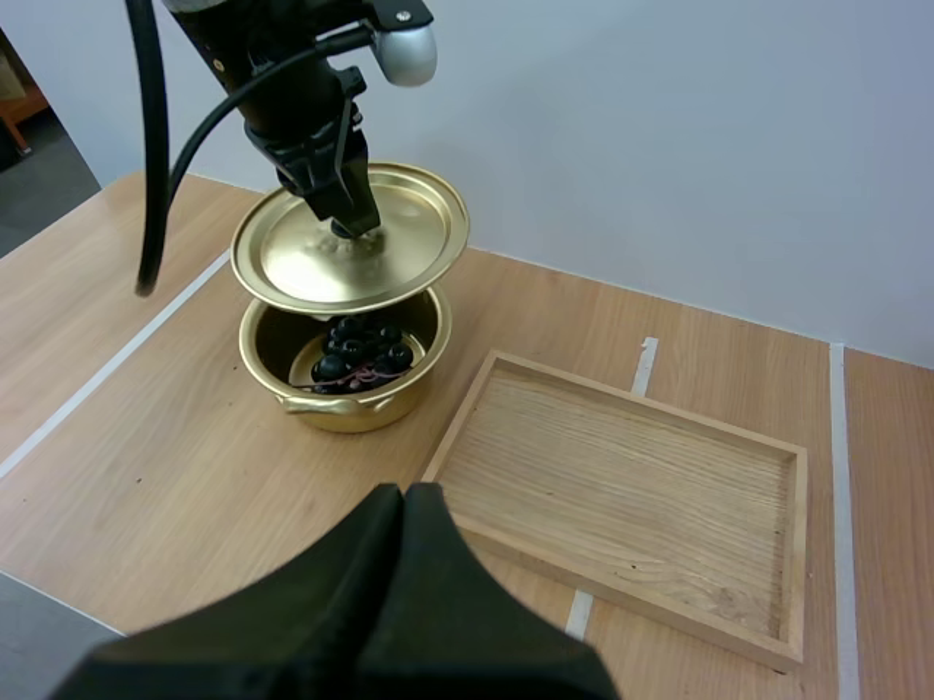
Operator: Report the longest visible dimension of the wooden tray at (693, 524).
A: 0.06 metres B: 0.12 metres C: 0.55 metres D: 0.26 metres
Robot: D
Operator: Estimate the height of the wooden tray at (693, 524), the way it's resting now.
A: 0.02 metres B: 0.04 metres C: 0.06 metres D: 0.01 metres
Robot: A
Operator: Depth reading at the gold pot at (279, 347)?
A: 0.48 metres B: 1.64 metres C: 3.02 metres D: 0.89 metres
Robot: A
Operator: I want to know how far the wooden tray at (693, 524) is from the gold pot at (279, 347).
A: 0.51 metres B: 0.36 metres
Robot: B
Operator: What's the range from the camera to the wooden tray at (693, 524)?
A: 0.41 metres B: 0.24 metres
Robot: A
